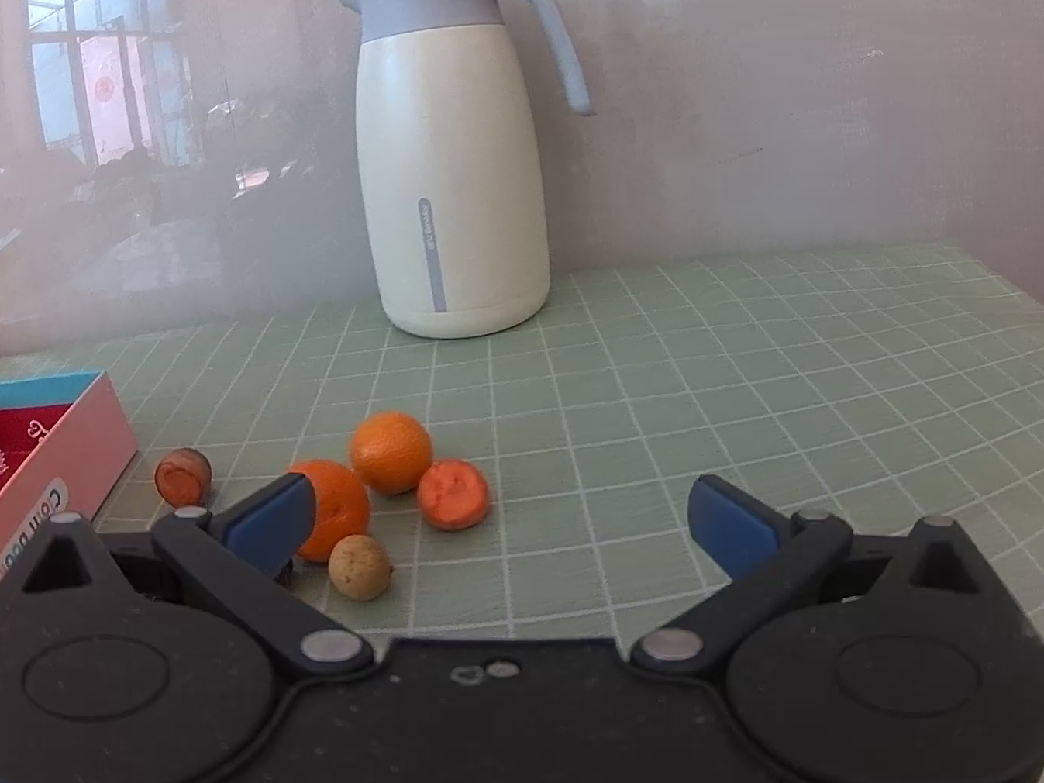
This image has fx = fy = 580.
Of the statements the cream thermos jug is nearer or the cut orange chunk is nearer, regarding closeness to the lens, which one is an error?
the cream thermos jug is nearer
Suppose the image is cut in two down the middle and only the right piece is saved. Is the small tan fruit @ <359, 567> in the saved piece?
no
